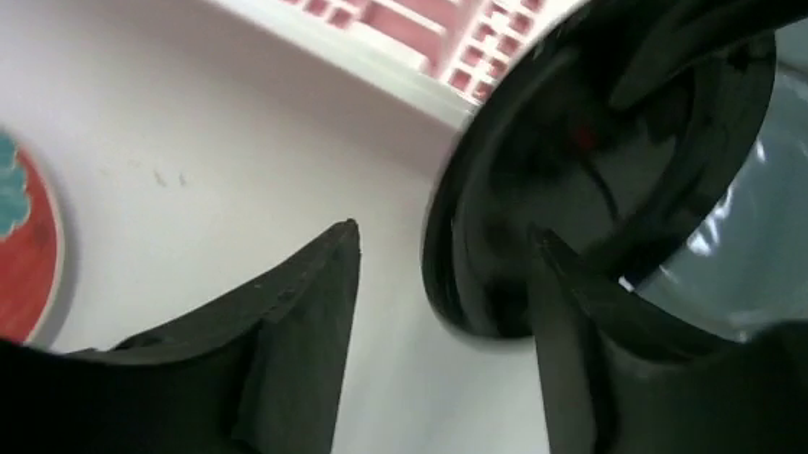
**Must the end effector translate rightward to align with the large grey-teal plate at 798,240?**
Yes.

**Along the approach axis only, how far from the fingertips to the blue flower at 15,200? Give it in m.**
0.155 m.

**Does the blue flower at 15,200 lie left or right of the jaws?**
Left.

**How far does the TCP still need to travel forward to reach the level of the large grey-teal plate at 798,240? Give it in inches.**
5.5 in.

